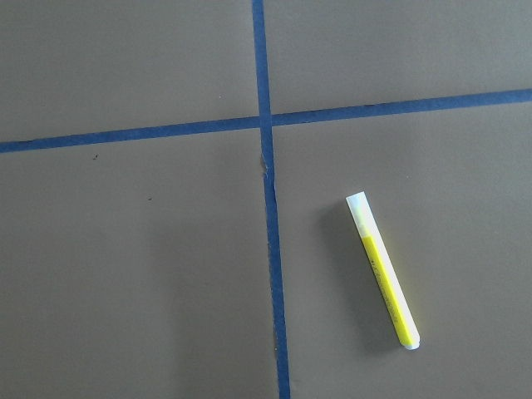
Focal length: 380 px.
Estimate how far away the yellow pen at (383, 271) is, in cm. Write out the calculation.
True span ≈ 13.4 cm
Edges: (355, 195), (413, 348)
Span in pixels = √((413 − 355)² + (348 − 195)²) = 164 px
Depth = focal length × true span / span in pixels = 380 × 13.4 / 164 = 31.0 cm
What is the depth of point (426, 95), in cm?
32.1
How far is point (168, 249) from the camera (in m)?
0.35
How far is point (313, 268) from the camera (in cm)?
33.0
